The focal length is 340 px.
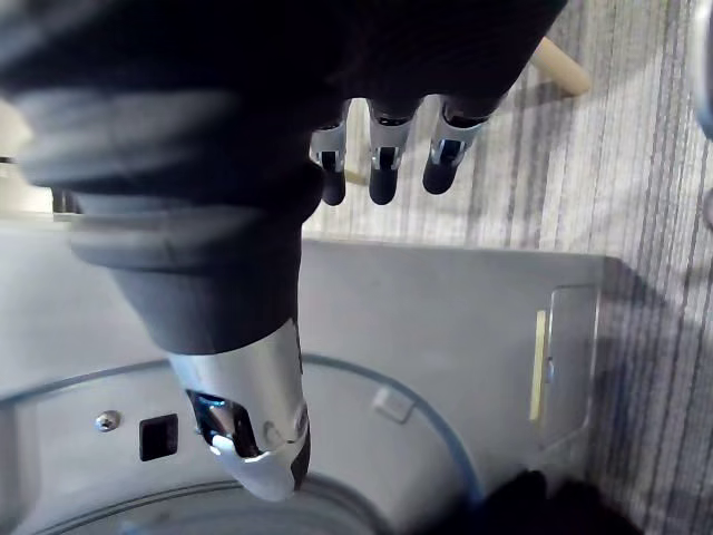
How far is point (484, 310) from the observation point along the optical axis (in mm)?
238

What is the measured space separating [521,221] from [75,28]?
48.1 cm

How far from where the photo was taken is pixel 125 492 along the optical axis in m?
0.135

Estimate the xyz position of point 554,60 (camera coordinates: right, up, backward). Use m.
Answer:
(0.209, 0.224, -0.337)

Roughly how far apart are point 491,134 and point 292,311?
1.681 ft

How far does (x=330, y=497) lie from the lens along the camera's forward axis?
180mm

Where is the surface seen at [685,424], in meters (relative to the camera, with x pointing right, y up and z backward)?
(0.317, -0.134, -0.308)

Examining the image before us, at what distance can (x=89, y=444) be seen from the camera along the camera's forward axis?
0.122 meters

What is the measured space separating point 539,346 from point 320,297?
216 millimetres

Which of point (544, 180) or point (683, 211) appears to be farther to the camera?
point (544, 180)

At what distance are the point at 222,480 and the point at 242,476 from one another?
113 millimetres

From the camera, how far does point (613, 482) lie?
1.170ft

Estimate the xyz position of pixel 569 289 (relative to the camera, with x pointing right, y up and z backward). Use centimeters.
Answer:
(20.3, -0.7, -30.6)

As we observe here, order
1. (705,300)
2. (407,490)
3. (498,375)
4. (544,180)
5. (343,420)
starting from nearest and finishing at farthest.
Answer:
(343,420) → (407,490) → (498,375) → (705,300) → (544,180)

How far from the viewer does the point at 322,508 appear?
0.178m

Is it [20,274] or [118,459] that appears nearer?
[20,274]

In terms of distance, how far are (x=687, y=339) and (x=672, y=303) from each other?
35mm

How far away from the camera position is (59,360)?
112mm

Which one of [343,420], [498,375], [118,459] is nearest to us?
[118,459]

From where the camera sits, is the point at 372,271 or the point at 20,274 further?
the point at 372,271

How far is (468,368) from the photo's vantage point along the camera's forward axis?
0.232 meters

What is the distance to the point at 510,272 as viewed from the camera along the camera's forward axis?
0.254 metres

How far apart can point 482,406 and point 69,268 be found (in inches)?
9.95
